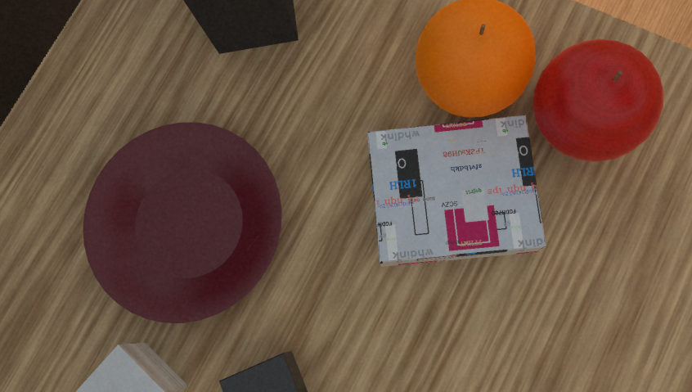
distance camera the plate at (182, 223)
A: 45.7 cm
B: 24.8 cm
A
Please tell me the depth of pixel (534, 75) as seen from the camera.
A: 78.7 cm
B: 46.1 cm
B
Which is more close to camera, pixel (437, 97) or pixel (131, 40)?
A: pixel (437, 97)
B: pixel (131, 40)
A
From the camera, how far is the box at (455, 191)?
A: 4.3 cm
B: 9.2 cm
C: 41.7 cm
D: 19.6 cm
C
